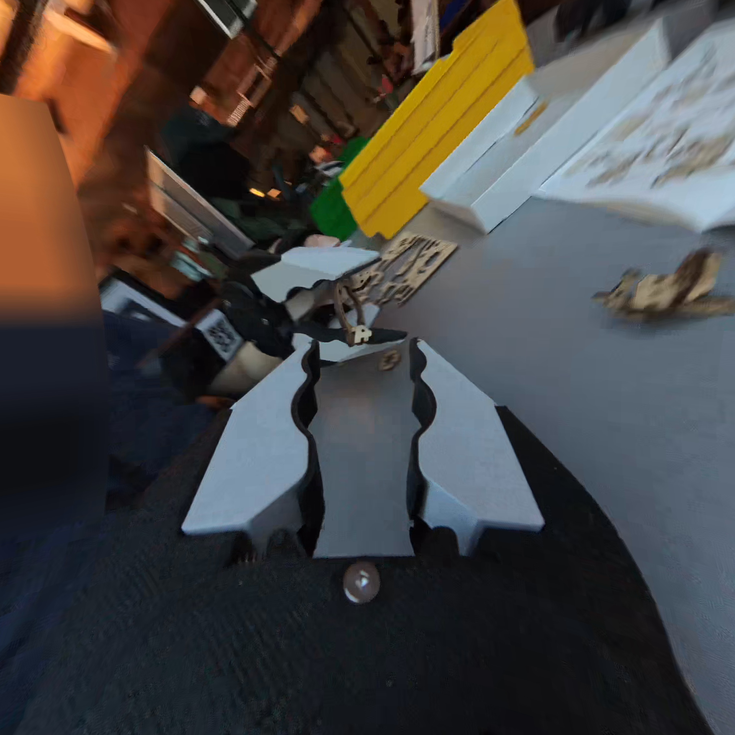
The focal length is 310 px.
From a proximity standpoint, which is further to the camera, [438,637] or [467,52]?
[467,52]

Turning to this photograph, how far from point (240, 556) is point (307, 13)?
750.2cm

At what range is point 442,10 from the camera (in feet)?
10.201

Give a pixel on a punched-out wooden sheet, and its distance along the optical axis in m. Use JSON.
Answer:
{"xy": [414, 266], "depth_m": 0.368}

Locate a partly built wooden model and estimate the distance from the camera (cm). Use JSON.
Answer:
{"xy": [668, 286], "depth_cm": 13.5}

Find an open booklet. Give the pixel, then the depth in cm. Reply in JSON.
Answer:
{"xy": [656, 159], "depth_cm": 18.7}

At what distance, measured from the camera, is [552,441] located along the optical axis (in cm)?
15.0

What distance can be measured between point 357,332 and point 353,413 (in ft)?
0.406

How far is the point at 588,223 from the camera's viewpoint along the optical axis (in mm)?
211

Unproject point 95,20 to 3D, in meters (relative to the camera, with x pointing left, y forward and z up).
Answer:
(2.976, 3.379, 3.799)

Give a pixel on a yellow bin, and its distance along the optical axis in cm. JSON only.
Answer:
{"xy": [429, 139], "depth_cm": 41.6}

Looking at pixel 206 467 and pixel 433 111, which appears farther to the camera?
pixel 433 111

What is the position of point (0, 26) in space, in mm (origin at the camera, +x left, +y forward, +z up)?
(3080, 2586, 2855)

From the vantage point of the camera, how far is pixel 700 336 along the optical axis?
0.429 feet

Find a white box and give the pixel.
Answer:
(497,171)

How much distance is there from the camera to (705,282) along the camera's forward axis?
0.390 ft

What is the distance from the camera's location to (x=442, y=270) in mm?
320

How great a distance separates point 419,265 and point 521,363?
21.0 cm

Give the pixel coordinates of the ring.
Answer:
[341, 302]

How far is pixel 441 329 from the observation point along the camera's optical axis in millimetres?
264

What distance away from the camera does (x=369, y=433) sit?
0.254 metres

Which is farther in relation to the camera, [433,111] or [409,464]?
[433,111]

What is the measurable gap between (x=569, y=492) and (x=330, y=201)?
0.786 m
